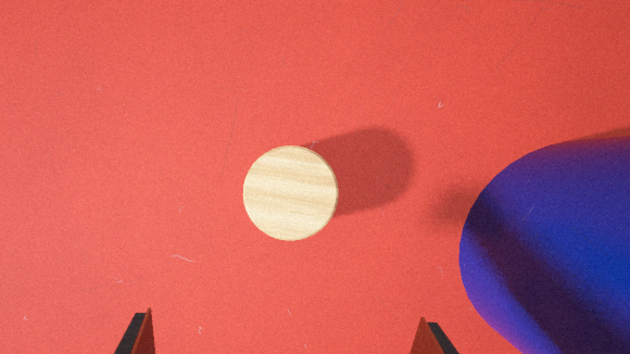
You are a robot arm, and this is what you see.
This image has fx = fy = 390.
[INFO] nearest fingertip candidate the cylinder vs pixel (344, 324): the cylinder
[INFO] left/right shift for pixel (433, 26): right: 6.5 centimeters
[INFO] pixel (433, 26) forward offset from the jaw tips along the gripper's pointing direction: 10.2 centimeters
[INFO] EE-frame vertical error pixel (433, 26): up: 6.7 centimeters
